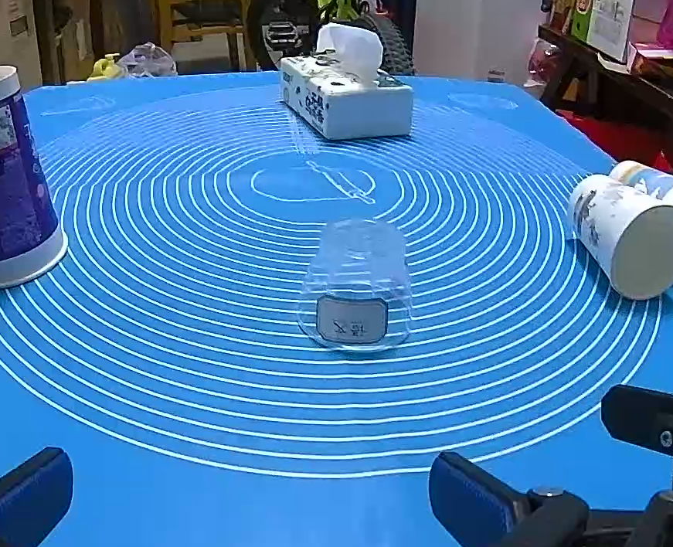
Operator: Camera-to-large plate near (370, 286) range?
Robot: There isn't a large plate in this view.
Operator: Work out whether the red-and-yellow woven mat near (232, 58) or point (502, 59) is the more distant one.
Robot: I can't answer that: there isn't a red-and-yellow woven mat in the photo.
